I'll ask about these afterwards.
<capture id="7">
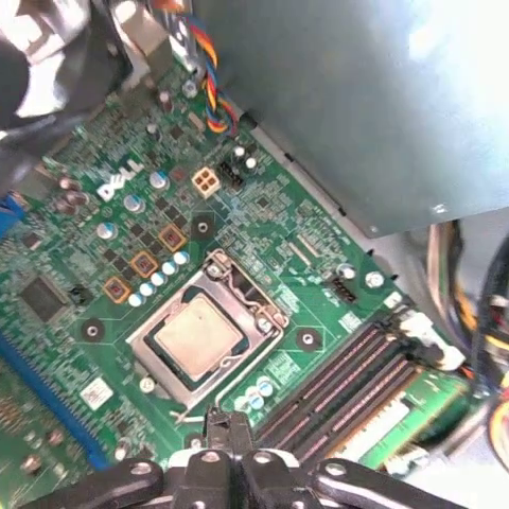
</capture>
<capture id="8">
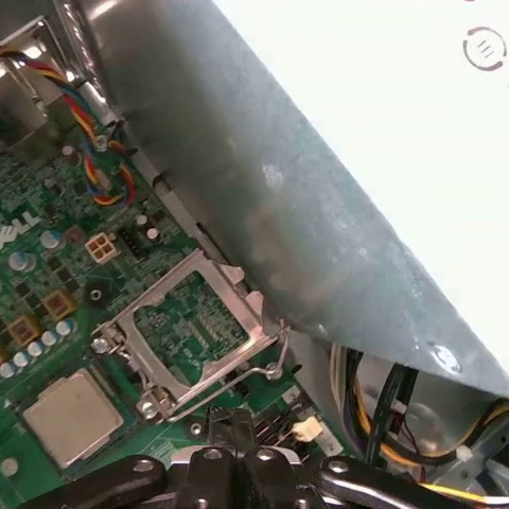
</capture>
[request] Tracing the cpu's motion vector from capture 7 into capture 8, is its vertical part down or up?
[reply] Down.
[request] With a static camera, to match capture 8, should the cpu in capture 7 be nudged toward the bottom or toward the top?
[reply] Toward the bottom.
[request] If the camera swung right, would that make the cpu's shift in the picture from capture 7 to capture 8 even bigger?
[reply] Yes.
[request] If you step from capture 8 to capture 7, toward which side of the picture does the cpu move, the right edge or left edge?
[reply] Right edge.
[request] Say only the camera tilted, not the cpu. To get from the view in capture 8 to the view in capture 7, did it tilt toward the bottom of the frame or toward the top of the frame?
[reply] Toward the bottom of the frame.
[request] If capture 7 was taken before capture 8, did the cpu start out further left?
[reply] No.
